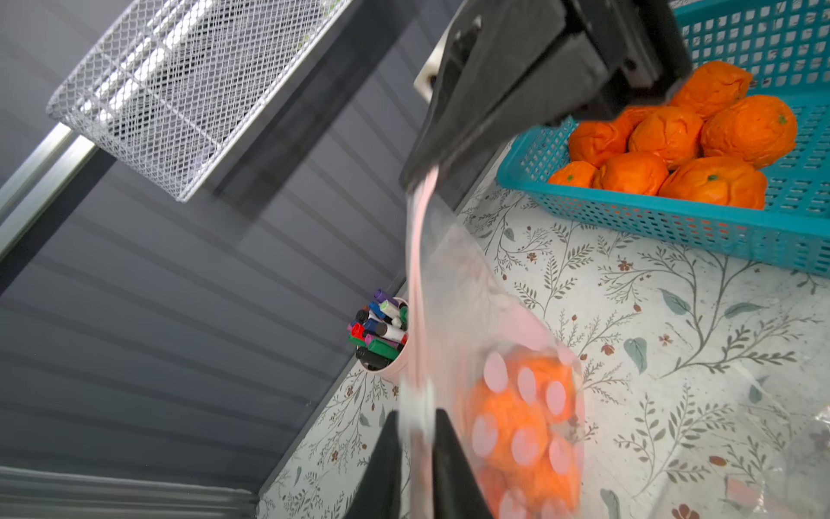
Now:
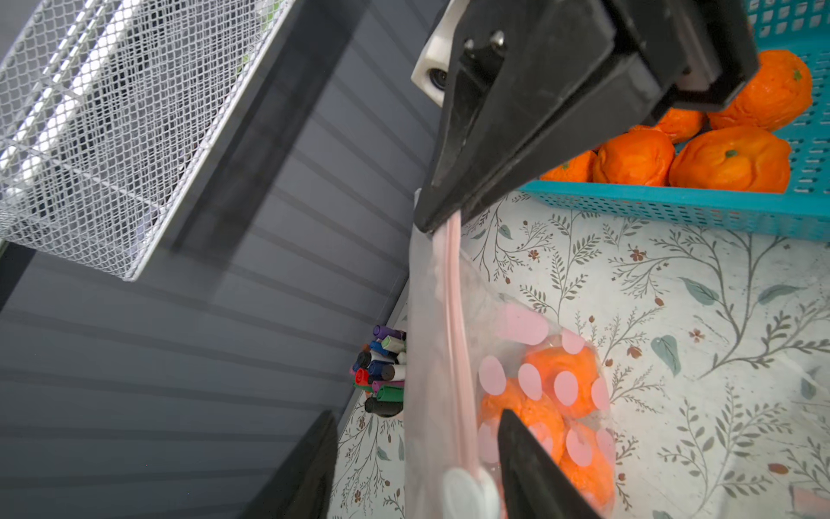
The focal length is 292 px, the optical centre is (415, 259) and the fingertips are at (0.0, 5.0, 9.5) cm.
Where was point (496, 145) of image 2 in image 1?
[470, 105]
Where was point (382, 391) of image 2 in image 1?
[372, 343]
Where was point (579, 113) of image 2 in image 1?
[540, 80]
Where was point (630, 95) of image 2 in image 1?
[581, 69]
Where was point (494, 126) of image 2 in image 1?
[468, 88]
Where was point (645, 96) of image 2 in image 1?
[594, 73]
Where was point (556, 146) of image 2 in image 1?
[522, 109]
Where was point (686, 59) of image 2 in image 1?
[629, 50]
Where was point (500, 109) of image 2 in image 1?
[473, 73]
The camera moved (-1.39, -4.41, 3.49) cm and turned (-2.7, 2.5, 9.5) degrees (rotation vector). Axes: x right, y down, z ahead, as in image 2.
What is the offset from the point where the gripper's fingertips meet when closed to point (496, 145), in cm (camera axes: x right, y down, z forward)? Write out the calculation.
In image 1: (470, 105)
Lens distortion: small, but non-square pixels can throw off triangulation
Depth ≈ 9.0 cm
Right of the camera ≈ 2.5 cm
Down from the camera ≈ -3.3 cm
From the fingertips = (right, down, depth) - fingertips = (2.5, -3.3, 9.0) - (0.0, 5.0, 9.5) = (2.5, -8.3, -0.5) cm
Would the fingertips close on that exact spot? no
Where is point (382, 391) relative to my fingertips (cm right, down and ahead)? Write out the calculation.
In image 1: (372, 343)
Lens distortion: small
With the camera's turn undone = (372, 343) rotated by (2.7, -2.5, -9.5) degrees = (373, 336)
Disparity in y = 336 - 391 = -55 px
Pixels from centre = 336 - 259 = 77 px
Depth = (focal length * move down - pixels from centre * move ahead) / disparity = (292 * (-4.41) - 77 * 3.49) / (-55) = (-1287.72 - 268.73) / (-55) = -1556.45 / (-55) = 28.3 cm
Right of the camera ≈ -3.2 cm
Down from the camera ≈ 12.0 cm
From the fingertips = (right, down, depth) - fingertips = (-3.2, 12.0, 28.3) - (0.0, 5.0, 9.5) = (-3.2, 7.0, 18.8) cm
Would the fingertips close on that exact spot? no
